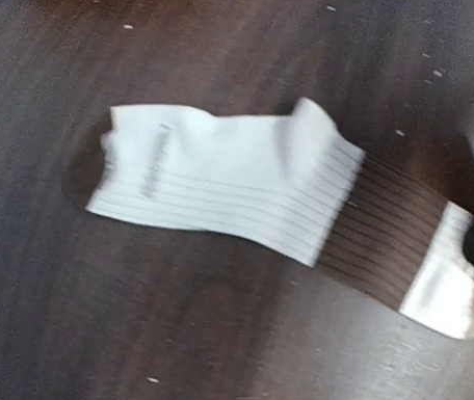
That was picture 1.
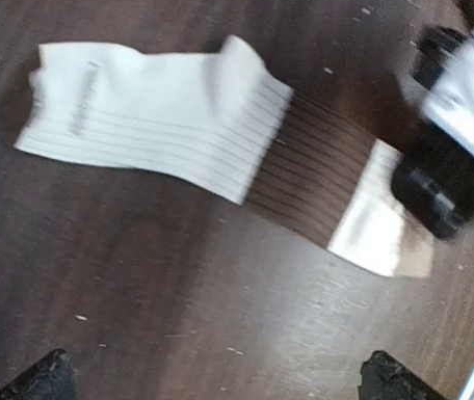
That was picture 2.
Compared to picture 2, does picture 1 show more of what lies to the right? no
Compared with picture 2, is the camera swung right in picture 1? no
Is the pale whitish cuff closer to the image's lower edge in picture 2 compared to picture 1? no
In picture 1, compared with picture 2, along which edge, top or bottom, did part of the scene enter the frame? top
